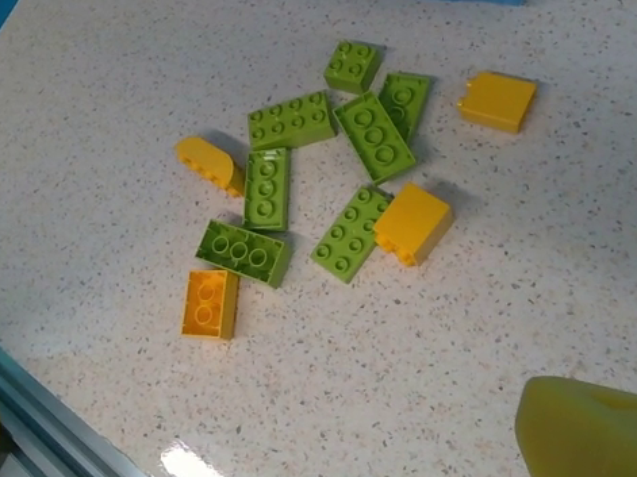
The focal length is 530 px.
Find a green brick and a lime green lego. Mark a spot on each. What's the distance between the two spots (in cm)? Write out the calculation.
Green brick: pixel (375, 138), depth ~ 36.7 cm
Lime green lego: pixel (296, 122), depth ~ 39.9 cm
Gap across the image ~ 5.4 cm
Depth gap = 39.9 - 36.7 = 3.2 cm
Distance = sqrt(gap across the image**2 + depth gap**2) = sqrt(5.4**2 + 3.2**2) = 6.3 cm
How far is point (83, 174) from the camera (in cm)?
49.7
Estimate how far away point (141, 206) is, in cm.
45.6
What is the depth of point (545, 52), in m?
0.361
